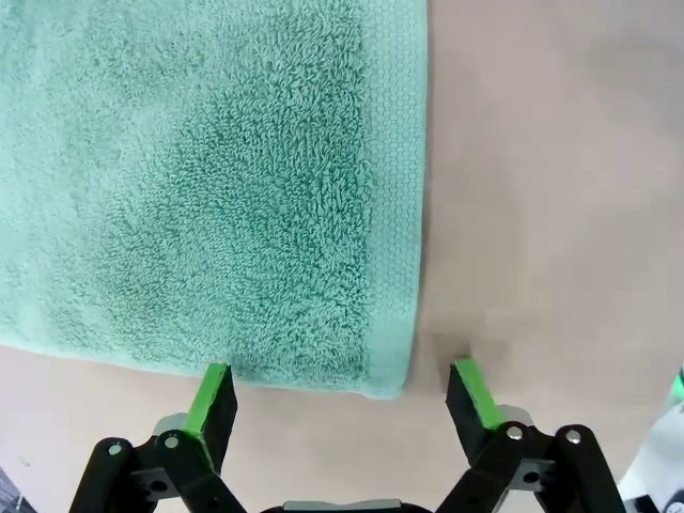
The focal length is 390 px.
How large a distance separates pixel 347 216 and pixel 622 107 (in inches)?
4.01

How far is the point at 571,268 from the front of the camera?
120mm

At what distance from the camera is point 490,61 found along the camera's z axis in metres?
0.100

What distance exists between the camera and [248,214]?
0.418 feet

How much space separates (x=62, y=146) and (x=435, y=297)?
159mm

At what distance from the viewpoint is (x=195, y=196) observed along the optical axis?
0.127 metres

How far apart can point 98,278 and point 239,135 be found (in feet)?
0.301

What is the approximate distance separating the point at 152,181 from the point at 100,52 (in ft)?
0.184

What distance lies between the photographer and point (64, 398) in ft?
0.612

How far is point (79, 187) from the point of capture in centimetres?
13.1

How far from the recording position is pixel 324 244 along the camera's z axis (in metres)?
0.128

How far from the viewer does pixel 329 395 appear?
0.501ft

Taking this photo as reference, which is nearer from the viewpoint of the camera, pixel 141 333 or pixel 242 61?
pixel 242 61

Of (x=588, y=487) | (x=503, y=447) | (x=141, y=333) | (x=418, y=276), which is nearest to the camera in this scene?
(x=588, y=487)

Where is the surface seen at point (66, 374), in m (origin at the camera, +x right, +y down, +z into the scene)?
(-0.157, 0.064, 0.176)

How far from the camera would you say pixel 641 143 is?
0.100 meters

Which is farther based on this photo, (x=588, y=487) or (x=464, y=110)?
(x=464, y=110)

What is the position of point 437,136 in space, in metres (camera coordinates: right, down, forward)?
(0.029, -0.038, 0.111)

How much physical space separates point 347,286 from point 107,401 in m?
0.155

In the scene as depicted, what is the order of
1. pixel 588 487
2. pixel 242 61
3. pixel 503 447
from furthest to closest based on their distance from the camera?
pixel 242 61 > pixel 503 447 > pixel 588 487

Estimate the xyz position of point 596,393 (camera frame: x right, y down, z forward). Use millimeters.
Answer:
(113, 58, 139)

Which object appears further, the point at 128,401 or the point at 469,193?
the point at 128,401

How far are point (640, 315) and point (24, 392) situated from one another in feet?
1.182
